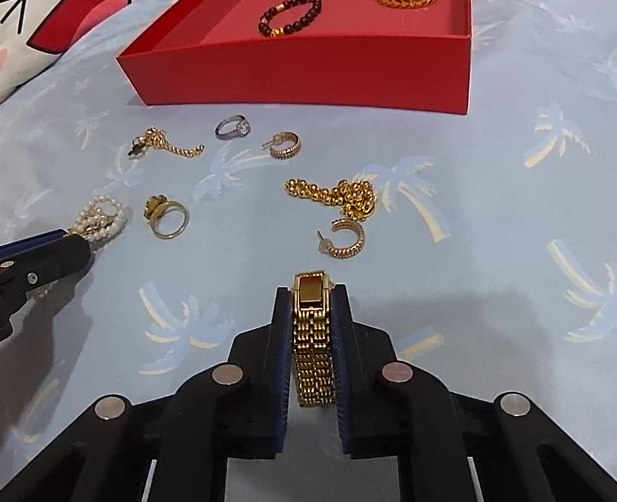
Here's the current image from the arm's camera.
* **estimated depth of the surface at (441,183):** 16.4 centimeters
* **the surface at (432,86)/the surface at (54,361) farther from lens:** the surface at (432,86)
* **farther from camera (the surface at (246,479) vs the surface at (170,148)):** the surface at (170,148)
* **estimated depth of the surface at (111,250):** 18.4 centimeters
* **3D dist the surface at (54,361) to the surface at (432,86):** 23.5 centimeters
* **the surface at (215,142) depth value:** 21.7 centimeters
